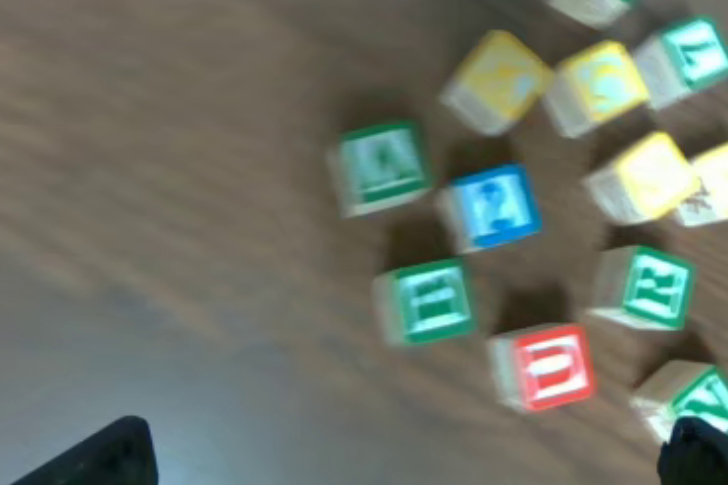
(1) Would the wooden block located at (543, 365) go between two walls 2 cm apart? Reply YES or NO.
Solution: NO
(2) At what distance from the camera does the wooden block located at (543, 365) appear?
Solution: 0.260 m
